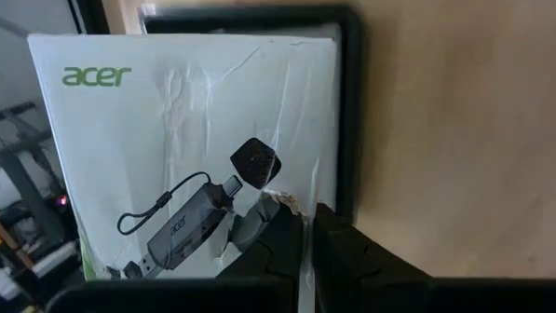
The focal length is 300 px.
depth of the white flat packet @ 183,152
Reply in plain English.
From where the picture was taken, the white flat packet @ 183,152 is about 0.113 m away.

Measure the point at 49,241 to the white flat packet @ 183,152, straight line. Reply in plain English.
The distance of the point at 49,241 from the white flat packet @ 183,152 is about 3.514 m.

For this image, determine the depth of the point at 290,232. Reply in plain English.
The depth of the point at 290,232 is 0.079 m.

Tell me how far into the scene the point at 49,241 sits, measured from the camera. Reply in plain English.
Seen from the camera, the point at 49,241 lies at a depth of 2.796 m.

